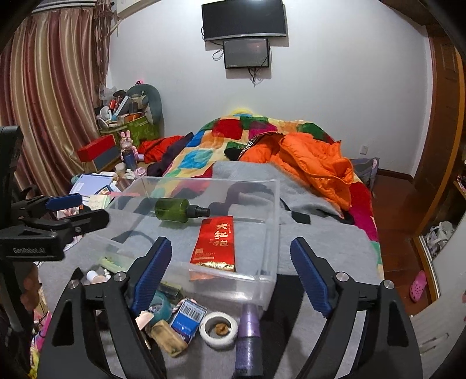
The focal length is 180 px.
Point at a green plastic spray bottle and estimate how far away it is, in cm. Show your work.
Pixel: (175, 209)
Opposite edges: (181, 222), (183, 198)
Size in the image = sqrt((183 - 181)^2 + (222 - 198)^2) = 24 px
Real size: about 4.1 cm
Distance = focal length * real size / size in the image = 180 * 4.1 / 24 = 30.7 cm
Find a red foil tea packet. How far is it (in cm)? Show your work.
Pixel: (214, 243)
Opposite edges: (195, 245), (234, 243)
Size in the image = sqrt((234 - 195)^2 + (245 - 243)^2) = 39 px
Real size: about 5.5 cm
Distance = focal length * real size / size in the image = 180 * 5.5 / 39 = 25.4 cm
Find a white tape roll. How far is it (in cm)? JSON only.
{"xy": [220, 329], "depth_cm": 15.0}
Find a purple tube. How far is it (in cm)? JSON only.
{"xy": [248, 338], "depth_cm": 13.1}
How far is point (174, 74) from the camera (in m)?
1.499
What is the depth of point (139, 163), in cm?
120.9
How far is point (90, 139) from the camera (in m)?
1.444
